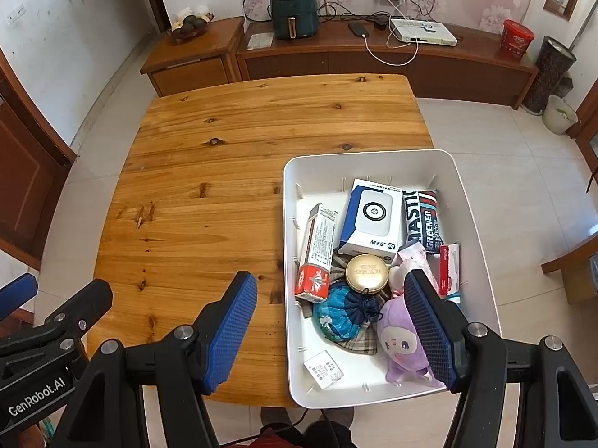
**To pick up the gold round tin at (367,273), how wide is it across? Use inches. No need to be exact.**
2 in.

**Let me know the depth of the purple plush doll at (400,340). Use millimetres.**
262 mm.

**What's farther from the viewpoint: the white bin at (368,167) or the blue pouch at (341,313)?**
The white bin.

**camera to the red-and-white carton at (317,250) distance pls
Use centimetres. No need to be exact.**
34 cm.

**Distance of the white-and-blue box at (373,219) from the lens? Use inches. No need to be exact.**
14 in.

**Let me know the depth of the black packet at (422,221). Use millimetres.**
373 mm.

